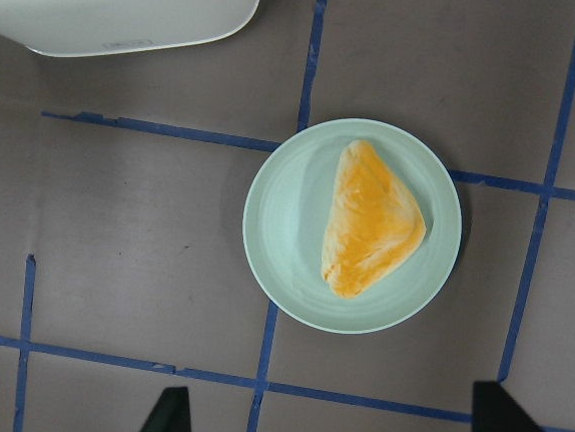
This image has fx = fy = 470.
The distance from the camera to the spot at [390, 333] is 46.0 cm.
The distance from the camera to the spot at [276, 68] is 43.7 cm.
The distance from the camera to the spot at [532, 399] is 46.1 cm.
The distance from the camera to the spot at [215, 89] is 44.2 cm.
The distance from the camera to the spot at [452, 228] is 43.0 cm.
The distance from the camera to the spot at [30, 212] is 46.3 cm.
